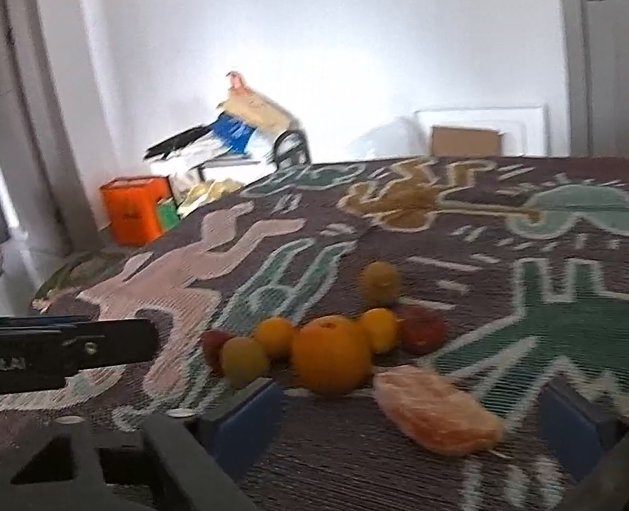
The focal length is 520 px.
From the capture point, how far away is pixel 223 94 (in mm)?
2163

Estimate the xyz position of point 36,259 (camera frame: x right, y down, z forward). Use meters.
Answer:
(-1.842, 0.018, 3.053)

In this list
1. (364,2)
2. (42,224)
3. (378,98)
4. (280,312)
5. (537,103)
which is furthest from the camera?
(42,224)

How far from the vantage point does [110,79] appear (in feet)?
8.098

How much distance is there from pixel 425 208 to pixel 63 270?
8.793 feet

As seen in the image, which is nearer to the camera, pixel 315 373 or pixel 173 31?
pixel 315 373

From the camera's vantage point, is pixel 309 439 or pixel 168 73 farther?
pixel 168 73

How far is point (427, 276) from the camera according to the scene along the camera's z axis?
337 millimetres

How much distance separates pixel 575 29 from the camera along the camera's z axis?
136.2cm

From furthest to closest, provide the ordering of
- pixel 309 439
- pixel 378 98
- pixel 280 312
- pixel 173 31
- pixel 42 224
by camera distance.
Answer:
pixel 42 224 > pixel 173 31 > pixel 378 98 > pixel 280 312 > pixel 309 439

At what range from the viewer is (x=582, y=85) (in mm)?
1435

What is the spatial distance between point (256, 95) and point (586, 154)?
1267mm

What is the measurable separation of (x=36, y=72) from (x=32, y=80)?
72mm

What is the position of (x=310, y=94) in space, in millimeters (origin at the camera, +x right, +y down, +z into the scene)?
(-28, -624, 1957)

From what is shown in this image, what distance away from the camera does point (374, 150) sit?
170.7 cm

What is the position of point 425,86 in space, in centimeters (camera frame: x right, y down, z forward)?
(37.3, -59.5, 171.9)

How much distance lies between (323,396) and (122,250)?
102.00 inches

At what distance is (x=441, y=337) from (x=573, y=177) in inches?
10.73

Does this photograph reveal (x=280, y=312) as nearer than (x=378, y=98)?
Yes

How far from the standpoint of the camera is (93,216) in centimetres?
268.9

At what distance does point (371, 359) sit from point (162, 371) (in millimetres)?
135

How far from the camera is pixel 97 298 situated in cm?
41.5

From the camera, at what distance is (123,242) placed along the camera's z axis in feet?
8.836
